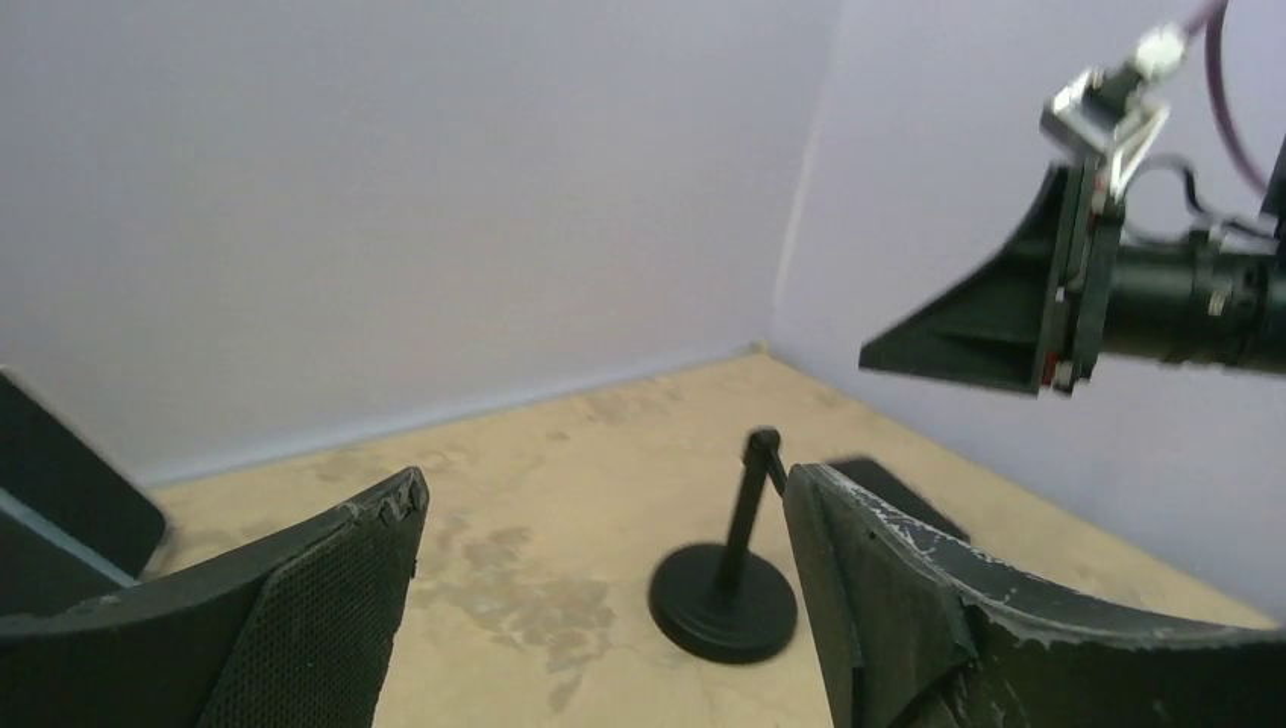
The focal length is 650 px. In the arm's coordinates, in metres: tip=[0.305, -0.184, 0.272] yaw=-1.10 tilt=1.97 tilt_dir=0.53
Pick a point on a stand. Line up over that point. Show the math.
Stand: pixel (721, 595)
Where the gripper would land: below the image
Offset right in the image ≈ 0.092 m
Offset up in the image ≈ 0.238 m
Image right, in the arm's axes = (cos(yaw), sin(yaw)) = (cos(-1.10), sin(-1.10)) = (0.454, -0.891)
Image up, in the arm's axes = (-sin(yaw), cos(yaw)) = (0.891, 0.454)
Move = offset right × image right + offset up × image up = 0.092 × (0.454, -0.891) + 0.238 × (0.891, 0.454) = (0.254, 0.026) m
New position = tip + move = (0.305, -0.184) + (0.254, 0.026) = (0.559, -0.158) m
Length of the move = √(0.254² + 0.026²) = 0.255 m
Already lined up (within 0.02 m)? 0.255 ≥ 0.02, so no
